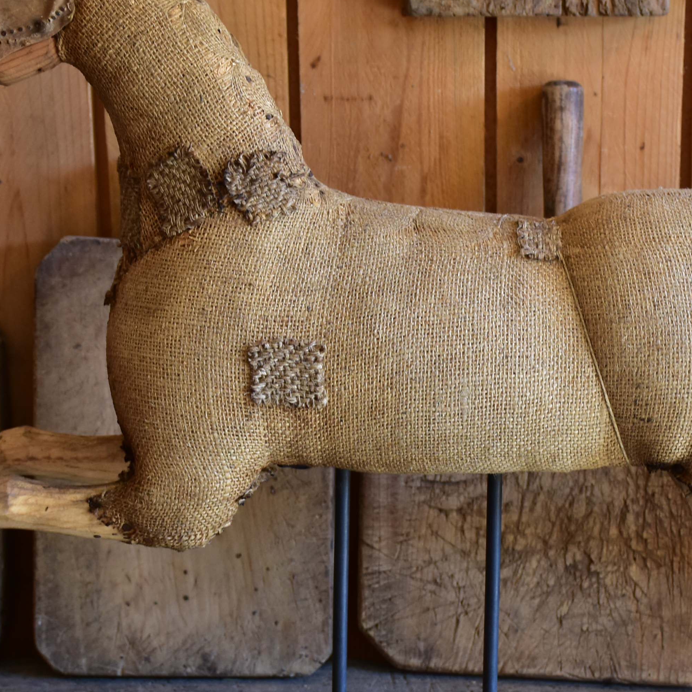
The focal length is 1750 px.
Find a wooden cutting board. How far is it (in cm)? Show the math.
Position in the image: (166, 589)
Edges: (41, 265), (248, 674)
Apparent size = sqrt((248 - 41)^2 + (674 - 265)^2) = 458 px
True size: about 31.7 cm
Distance = focal length * true size / apparent size = 1750 * 31.7 / 458 = 121.1 cm
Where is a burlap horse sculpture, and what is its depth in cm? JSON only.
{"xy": [383, 317], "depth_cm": 94.4}
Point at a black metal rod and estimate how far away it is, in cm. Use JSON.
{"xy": [339, 611], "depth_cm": 107.1}
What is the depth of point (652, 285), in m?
0.94
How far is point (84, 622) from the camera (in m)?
1.22
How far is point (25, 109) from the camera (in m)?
1.20
